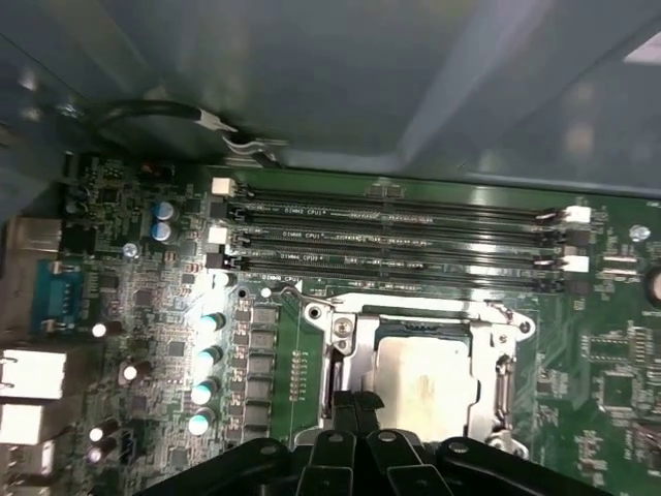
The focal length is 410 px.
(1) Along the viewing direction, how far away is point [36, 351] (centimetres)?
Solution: 14.8 centimetres.
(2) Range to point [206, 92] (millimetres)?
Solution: 123 millimetres.
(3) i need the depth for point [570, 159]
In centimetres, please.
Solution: 15.0 centimetres.
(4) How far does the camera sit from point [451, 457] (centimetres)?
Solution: 10.5 centimetres.
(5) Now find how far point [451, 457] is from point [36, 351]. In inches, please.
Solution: 5.7 inches.
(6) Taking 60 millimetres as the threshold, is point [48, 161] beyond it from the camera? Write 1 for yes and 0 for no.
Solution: 1
